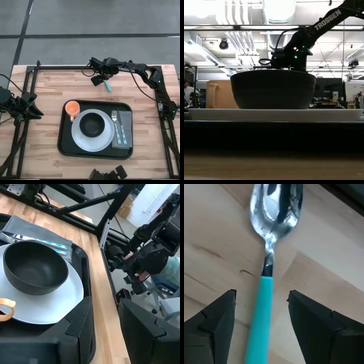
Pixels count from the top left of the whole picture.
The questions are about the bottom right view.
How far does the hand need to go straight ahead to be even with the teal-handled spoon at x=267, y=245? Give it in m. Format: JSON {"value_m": 0.036}
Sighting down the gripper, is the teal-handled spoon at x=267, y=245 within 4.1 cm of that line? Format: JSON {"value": true}
